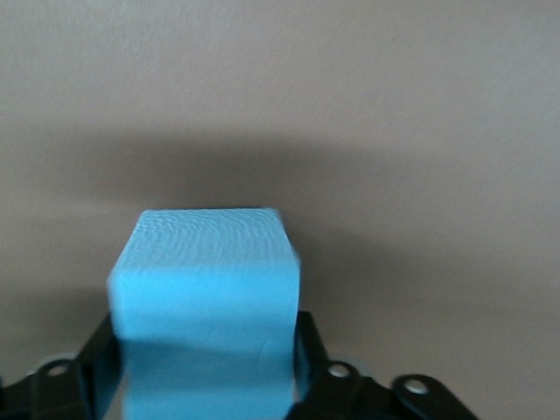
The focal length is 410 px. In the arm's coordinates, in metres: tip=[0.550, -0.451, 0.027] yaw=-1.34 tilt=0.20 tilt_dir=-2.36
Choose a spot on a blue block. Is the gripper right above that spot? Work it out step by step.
Blue block: pixel (204, 312)
Where the gripper would land: (210, 328)
Error right in the picture ≈ -0.002 m
Error up in the picture ≈ 0.025 m
Picture right, in the arm's axes = (cos(yaw), sin(yaw)) = (cos(-1.34), sin(-1.34)) = (0.229, -0.973)
Picture up, in the arm's axes = (-sin(yaw), cos(yaw)) = (0.973, 0.229)
Move = error right × picture right + error up × picture up = -0.002 × (0.229, -0.973) + 0.025 × (0.973, 0.229) = (0.024, 0.008) m
Goal = tip + move = (0.550, -0.451) + (0.024, 0.008) = (0.574, -0.443) m
Length of the move = √(0.024² + 0.008²) = 0.025 m
Lined up (within 0.02 m)? 0.025 ≥ 0.02, so no
